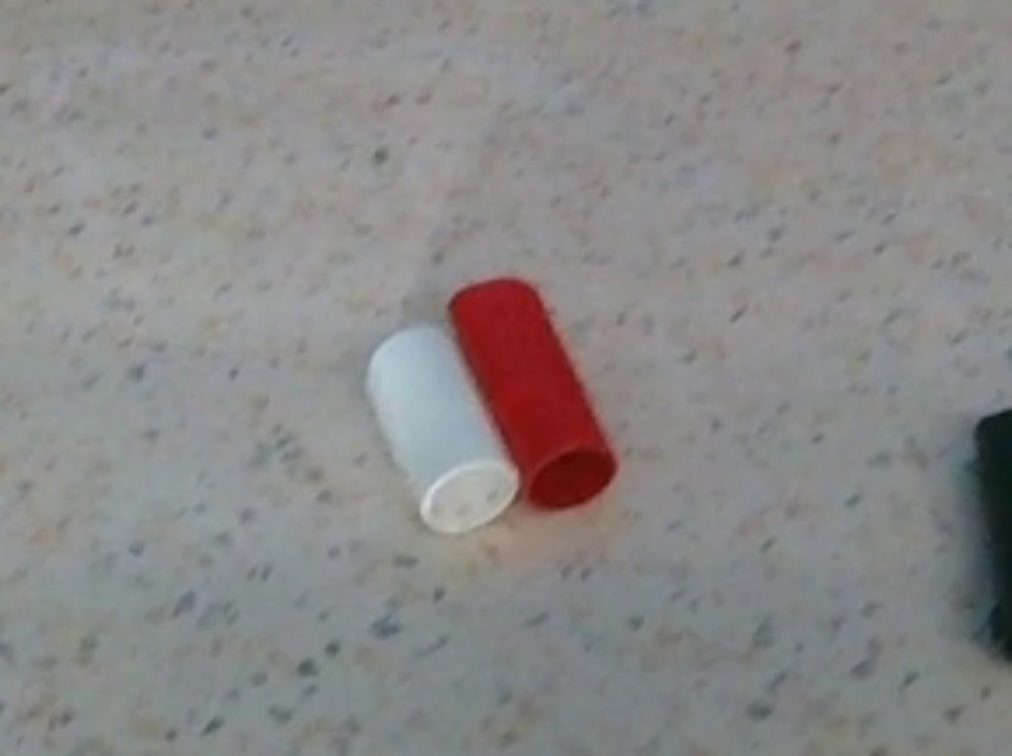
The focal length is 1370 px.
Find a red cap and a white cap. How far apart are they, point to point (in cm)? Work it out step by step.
Red cap: pixel (530, 390), depth ≈ 21.0 cm
White cap: pixel (435, 432), depth ≈ 20.7 cm
Difference in the image plane ≈ 1.6 cm
Depth difference = 21.0 − 20.7 = 0.3 cm
Straight-line distance = √(difference in the image plane² + depth difference²) = √(1.6² + 0.3²) = 1.6 cm
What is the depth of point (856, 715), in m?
0.182
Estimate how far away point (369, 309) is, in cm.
24.7
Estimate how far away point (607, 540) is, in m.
0.206
